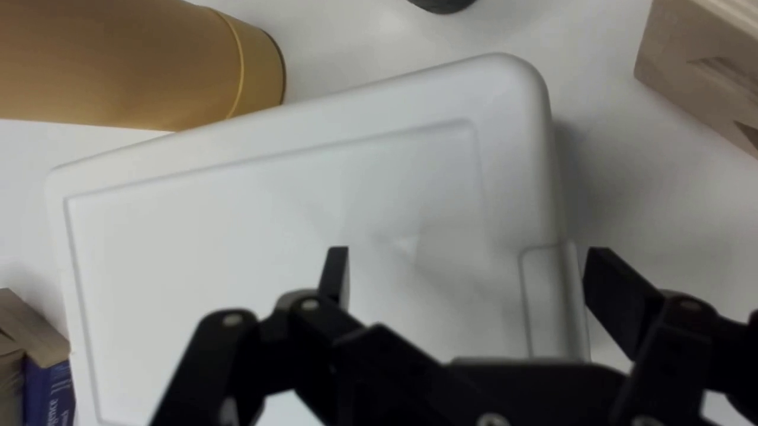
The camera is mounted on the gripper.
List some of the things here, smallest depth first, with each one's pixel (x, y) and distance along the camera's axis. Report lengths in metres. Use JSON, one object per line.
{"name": "wooden block", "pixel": [702, 55], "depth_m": 0.144}
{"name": "white plastic container", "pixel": [440, 184], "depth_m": 0.162}
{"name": "brown cardboard tube", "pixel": [171, 65], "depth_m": 0.258}
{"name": "blue book", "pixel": [48, 396], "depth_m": 0.508}

